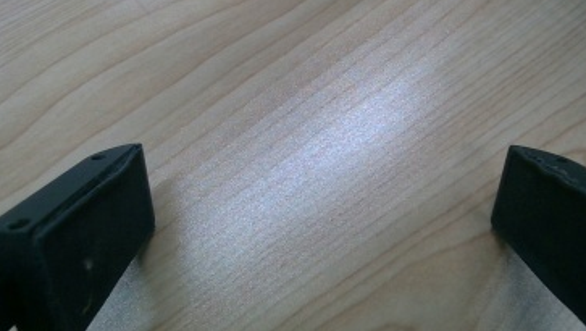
Q: Tell me the distance from the camera to the surface at x=467, y=71. (in millimetres) No need to be exact. Say it as you would aloud.
A: one hundred twenty-one millimetres
Q: Tell me the distance from the camera to the surface at x=197, y=304. (in millimetres) No need to be exact. Say it as you would aloud.
A: ninety-four millimetres
Q: Tell me the distance from the camera to the surface at x=351, y=207. (in millimetres) No need to be exact. Say it as you would aloud.
A: one hundred four millimetres
Q: Tell me the distance from the camera to the surface at x=162, y=97. (in millimetres) No need to be exact. Say it as you would aloud.
A: one hundred fifteen millimetres
Q: Tell me the distance from the camera to the surface at x=493, y=154. (in millimetres) No need to be exact. Say it as you would aloud.
A: one hundred eleven millimetres
Q: Tell me the distance from the camera to the surface at x=31, y=136. (in millimetres) No need to be exact. Say it as you would aloud.
A: one hundred nine millimetres
